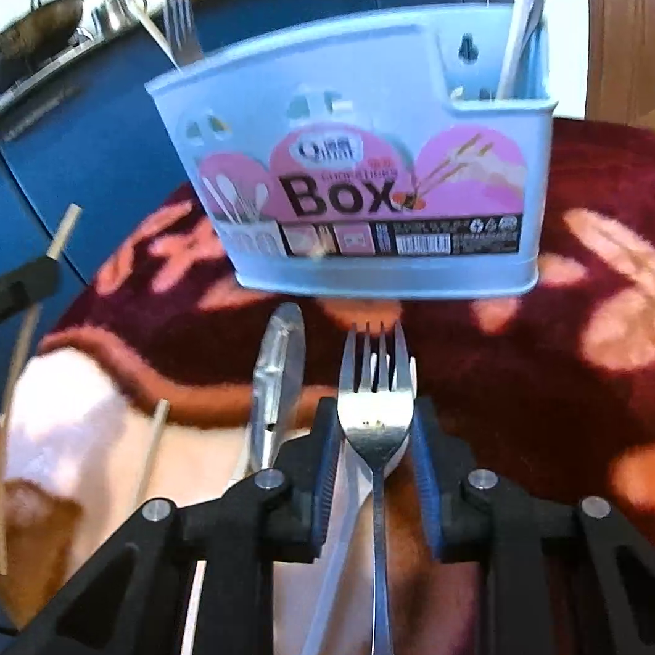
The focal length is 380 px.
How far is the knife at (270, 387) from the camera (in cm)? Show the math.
Actual size ≈ 2.3 cm
Edges: (252, 386), (301, 389)
Apparent size = √((301 − 252)² + (389 − 386)²) = 49 px
Distance = focal length × actual size ÷ apparent size = 380 × 2.3 ÷ 49 = 17.8 cm
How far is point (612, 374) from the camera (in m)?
0.148
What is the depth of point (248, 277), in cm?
23.5
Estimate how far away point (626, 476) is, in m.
0.113
